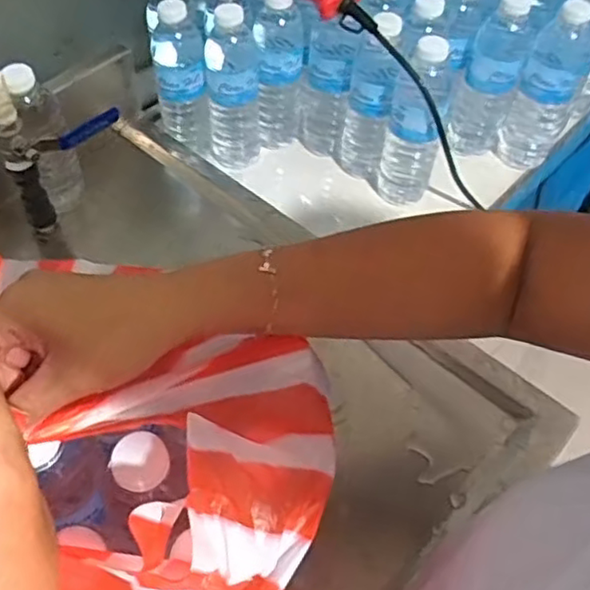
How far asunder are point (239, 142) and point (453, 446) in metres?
0.459

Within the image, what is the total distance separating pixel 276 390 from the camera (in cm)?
37.0

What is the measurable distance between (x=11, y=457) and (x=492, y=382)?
1.498 feet

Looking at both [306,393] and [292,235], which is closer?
[306,393]

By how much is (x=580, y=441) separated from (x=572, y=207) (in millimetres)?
1011

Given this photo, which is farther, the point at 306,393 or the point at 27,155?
the point at 27,155

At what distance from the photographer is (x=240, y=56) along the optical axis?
0.718 meters

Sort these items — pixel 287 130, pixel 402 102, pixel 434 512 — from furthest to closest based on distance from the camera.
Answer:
pixel 287 130
pixel 402 102
pixel 434 512

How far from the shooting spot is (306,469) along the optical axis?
32.7 centimetres

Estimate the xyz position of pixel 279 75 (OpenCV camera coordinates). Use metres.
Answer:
(-0.018, -0.257, 0.732)

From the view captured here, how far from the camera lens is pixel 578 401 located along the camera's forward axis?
0.588 metres

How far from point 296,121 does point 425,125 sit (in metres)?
0.180

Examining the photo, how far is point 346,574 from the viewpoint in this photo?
20.32 inches

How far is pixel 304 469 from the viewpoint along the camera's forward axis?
0.326 metres

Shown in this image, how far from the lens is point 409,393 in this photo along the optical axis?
1.942ft

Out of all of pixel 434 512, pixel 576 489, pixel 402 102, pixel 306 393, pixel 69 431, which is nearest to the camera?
pixel 576 489

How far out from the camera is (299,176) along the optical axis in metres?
0.798

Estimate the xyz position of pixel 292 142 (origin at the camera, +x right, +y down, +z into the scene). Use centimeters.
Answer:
(-0.4, -20.1, 83.3)

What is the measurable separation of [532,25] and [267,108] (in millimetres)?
327

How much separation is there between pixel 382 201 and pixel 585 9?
0.949 ft

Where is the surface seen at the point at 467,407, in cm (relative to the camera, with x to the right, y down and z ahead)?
(15.4, 10.0, 59.2)

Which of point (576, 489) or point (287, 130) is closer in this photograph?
point (576, 489)

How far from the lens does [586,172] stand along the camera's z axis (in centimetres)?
138.4
